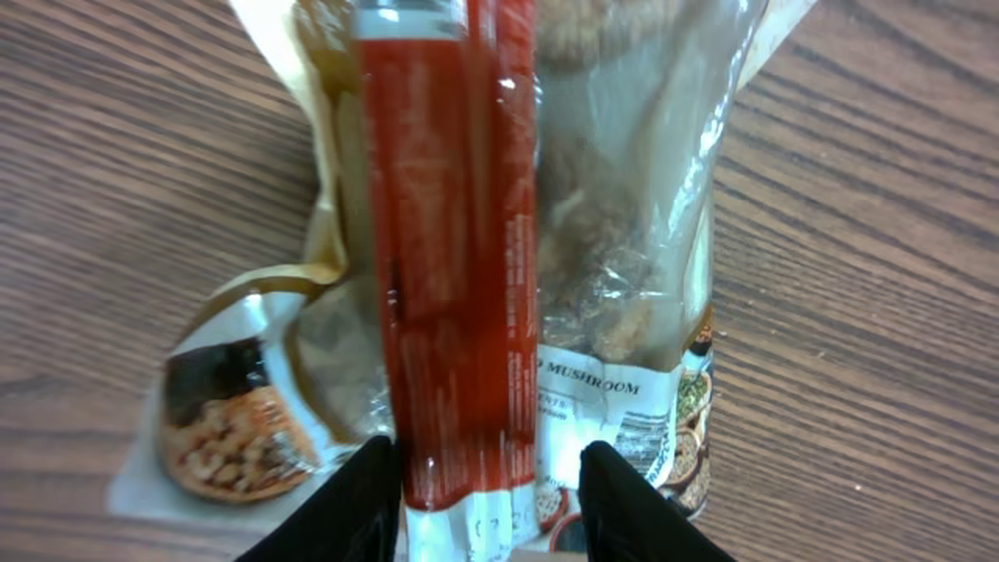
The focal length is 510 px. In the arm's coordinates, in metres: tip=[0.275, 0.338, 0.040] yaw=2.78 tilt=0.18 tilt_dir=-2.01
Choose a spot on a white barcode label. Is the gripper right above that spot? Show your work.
White barcode label: pixel (604, 403)
Where the gripper would land: (493, 464)
Offset right in the picture: about 0.024 m
Offset up in the picture: about 0.005 m
Picture right, in the arm's axes = (cos(yaw), sin(yaw)) = (cos(2.78), sin(2.78)) = (-0.935, 0.354)
Picture up, in the arm's axes = (-sin(yaw), cos(yaw)) = (-0.354, -0.935)
Move = offset right * picture right + offset up * picture up = 0.024 * (-0.935, 0.354) + 0.005 * (-0.354, -0.935) = (-0.024, 0.004) m
New position = tip + move = (0.275, 0.338) + (-0.024, 0.004) = (0.251, 0.342) m
Length of the move = sqrt((-0.024)^2 + 0.004^2) = 0.024 m
Lined up (within 0.02 m)? 0.024 >= 0.02, so no
